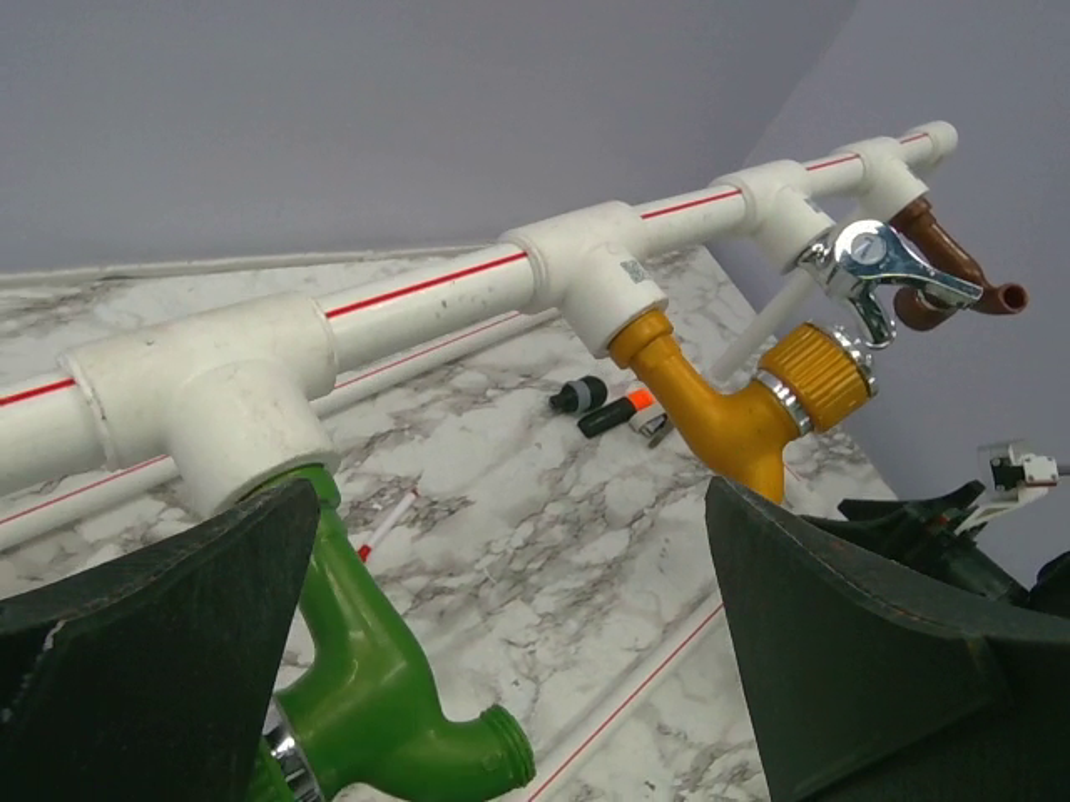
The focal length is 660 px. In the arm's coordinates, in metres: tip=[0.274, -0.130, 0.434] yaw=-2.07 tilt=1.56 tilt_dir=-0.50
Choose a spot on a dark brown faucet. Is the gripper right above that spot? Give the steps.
Dark brown faucet: pixel (923, 313)
Going straight down, the gripper lands at: (327, 794)
Error right in the picture: about 0.326 m
Error up in the picture: about 0.265 m
Picture right, in the arm's axes = (cos(yaw), sin(yaw)) = (cos(-2.07), sin(-2.07)) = (-0.479, -0.878)
Picture up, in the arm's axes = (-sin(yaw), cos(yaw)) = (0.878, -0.479)
Move = error right * picture right + error up * picture up = 0.326 * (-0.479, -0.878) + 0.265 * (0.878, -0.479) = (0.077, -0.413) m
Goal = tip + move = (0.274, -0.130) + (0.077, -0.413) = (0.351, -0.543) m
Length of the move = sqrt(0.077^2 + (-0.413)^2) = 0.420 m
Lined up (within 0.02 m)? 0.420 >= 0.02, so no
